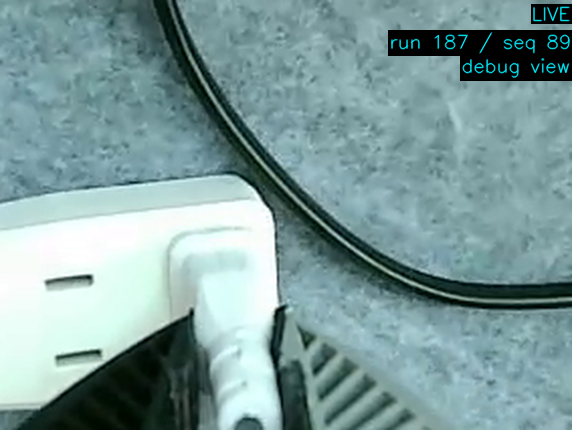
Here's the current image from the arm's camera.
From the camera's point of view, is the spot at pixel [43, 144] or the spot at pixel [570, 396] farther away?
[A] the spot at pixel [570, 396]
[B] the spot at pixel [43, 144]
[A]
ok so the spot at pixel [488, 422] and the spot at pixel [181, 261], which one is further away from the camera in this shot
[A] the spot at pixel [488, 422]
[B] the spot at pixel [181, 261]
[A]
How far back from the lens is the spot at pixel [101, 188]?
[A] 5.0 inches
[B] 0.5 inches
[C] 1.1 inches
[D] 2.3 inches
[A]
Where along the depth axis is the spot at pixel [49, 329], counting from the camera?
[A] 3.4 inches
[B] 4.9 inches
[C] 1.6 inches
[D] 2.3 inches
[B]
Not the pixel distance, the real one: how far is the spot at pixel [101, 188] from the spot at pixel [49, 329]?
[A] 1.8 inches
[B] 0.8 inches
[B]
